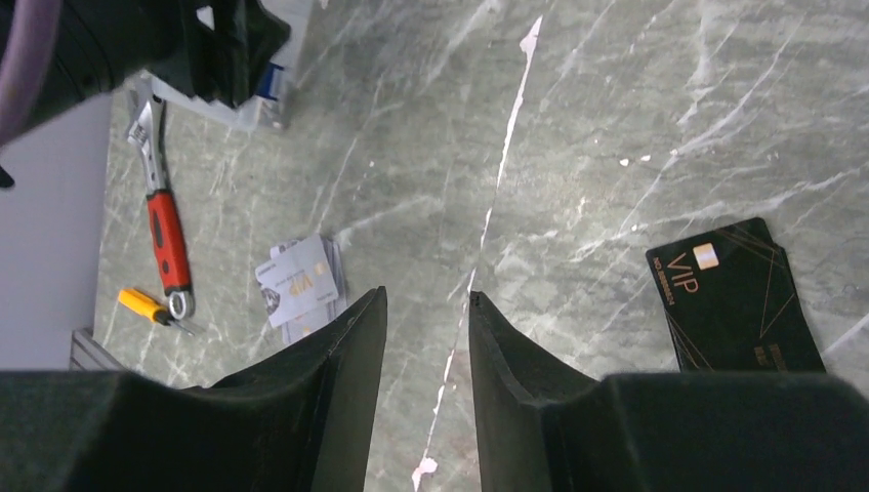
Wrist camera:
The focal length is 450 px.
If this photo were printed on thin paper and held up to a light, would the thin credit card at 722,271 look to the right or left of the pale VIP credit card at 294,277 when seen from the front?
right
If the photo were cut along a vertical line running between the thin credit card at 722,271 and the pale VIP credit card at 294,277, which piece would hold the pale VIP credit card at 294,277, the left or right one?
left
In a camera frame with z pointing forward, is the z-offset from the thin credit card at 722,271 to the pale VIP credit card at 294,277 positive or negative?
positive
Does the pale VIP credit card at 294,277 miss out on being the less distant of it and the thin credit card at 722,271 from the lens?
yes
